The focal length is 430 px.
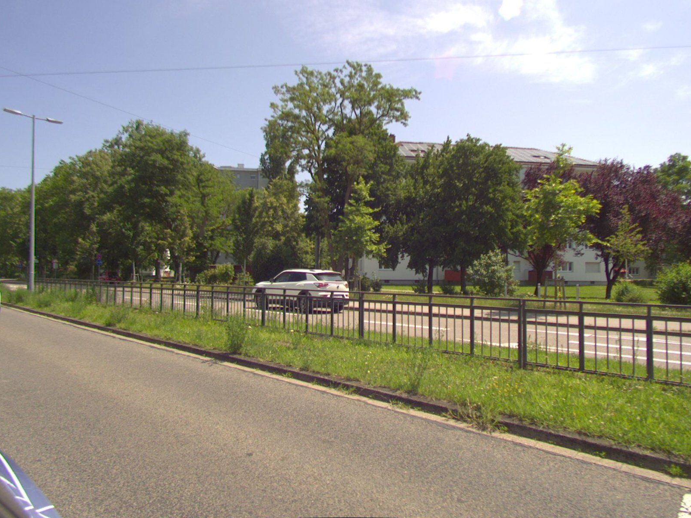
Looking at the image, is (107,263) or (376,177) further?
(107,263)

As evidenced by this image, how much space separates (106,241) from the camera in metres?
54.2

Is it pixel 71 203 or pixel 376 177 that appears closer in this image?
pixel 376 177

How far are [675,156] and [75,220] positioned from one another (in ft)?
265

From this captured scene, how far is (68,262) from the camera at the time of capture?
54174 millimetres

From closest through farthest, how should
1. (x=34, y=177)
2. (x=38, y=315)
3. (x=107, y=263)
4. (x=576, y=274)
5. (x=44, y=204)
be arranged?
(x=38, y=315) → (x=34, y=177) → (x=576, y=274) → (x=107, y=263) → (x=44, y=204)

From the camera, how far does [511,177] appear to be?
86.7 ft

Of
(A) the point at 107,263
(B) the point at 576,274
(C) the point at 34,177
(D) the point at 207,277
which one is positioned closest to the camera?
(C) the point at 34,177

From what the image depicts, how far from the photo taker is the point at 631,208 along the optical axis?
28714 millimetres

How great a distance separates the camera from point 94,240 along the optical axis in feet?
160

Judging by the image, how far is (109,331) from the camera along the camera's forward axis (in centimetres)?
1013

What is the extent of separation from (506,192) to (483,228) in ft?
7.97

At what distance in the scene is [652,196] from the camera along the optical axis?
3018cm

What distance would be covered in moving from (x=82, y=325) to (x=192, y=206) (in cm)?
3677

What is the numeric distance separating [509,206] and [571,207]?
10.2m

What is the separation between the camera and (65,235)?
5964 centimetres

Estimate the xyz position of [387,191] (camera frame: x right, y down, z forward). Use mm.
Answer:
(3140, -4801, 31694)

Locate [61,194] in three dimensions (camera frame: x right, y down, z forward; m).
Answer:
(-40.96, -9.00, 62.91)

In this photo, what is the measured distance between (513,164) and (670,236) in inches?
440

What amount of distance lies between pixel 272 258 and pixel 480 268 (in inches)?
629

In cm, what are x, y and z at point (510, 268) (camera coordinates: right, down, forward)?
(887, 51, 2301)

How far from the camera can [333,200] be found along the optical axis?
31736mm

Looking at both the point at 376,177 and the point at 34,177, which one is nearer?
the point at 34,177
